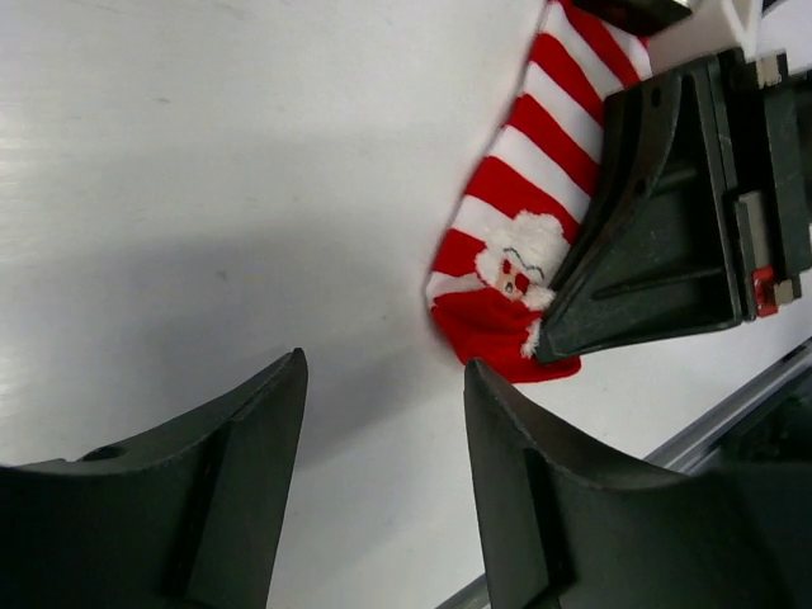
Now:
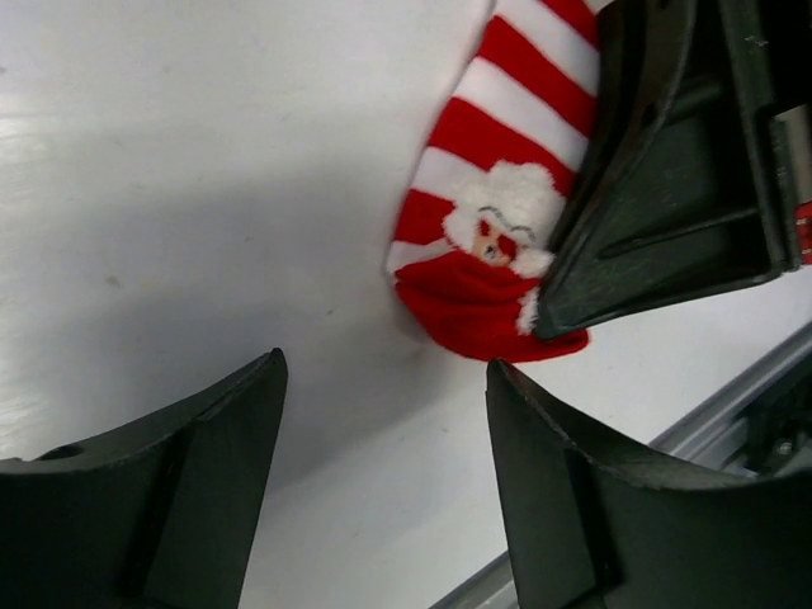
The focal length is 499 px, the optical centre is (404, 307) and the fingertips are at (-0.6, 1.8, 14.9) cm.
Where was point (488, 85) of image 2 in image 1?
[516, 148]
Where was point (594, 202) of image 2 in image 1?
[592, 251]
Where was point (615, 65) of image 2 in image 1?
[616, 142]
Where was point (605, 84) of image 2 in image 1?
[607, 156]
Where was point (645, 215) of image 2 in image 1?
[633, 266]
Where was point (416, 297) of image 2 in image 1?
[447, 320]
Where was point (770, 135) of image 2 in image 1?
[734, 212]
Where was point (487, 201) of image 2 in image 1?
[510, 243]
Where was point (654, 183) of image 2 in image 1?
[641, 241]
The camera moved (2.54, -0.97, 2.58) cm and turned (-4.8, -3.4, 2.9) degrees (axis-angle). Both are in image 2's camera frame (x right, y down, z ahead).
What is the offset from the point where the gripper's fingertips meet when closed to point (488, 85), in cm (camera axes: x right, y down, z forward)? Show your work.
In image 1: (516, 148)
Lens distortion: small
Corrected for the turn = (516, 148) rotated by (4.8, 3.4, -2.9) degrees = (542, 91)
Shift in x = 542 − 488 = 54 px
Pixels from centre = 542 − 404 = 138 px
Depth = (focal length × move right − pixels from centre × move ahead) / shift = (499 × 2.54 − 138 × 2.58) / 54 = (1267.46 − 356.04) / 54 = 911.42 / 54 = 16.9 cm
Right of the camera = (x − centre x) × depth / focal length = (488 − 404) × 16.9 / 499 = 2.8 cm
Down from the camera = (y − centre y) × depth / focal length = (85 − 307) × 16.9 / 499 = -7.5 cm
Offset = (right, down, depth) − fingertips = (2.8, -7.5, 16.9) − (-0.6, 1.8, 14.9) = (3.4, -9.3, 2.0) cm
Would closing now pinch that exact spot? no
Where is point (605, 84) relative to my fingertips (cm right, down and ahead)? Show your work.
In image 1: (607, 156)
Lens distortion: small
Corrected for the turn = (607, 156) rotated by (4.8, 3.4, -2.9) degrees = (640, 93)
Shift in x = 640 − 605 = 35 px
Pixels from centre = 640 − 404 = 236 px
Depth = (focal length × move right − pixels from centre × move ahead) / shift = (499 × 2.54 − 236 × 2.58) / 35 = (1267.46 − 608.88) / 35 = 658.58 / 35 = 18.8 cm
Right of the camera ≈ 7.7 cm
Down from the camera ≈ -8.6 cm
Offset = (right, down, depth) − fingertips = (7.7, -8.6, 18.8) − (-0.6, 1.8, 14.9) = (8.3, -10.4, 3.9) cm
Would closing now pinch that exact spot? no
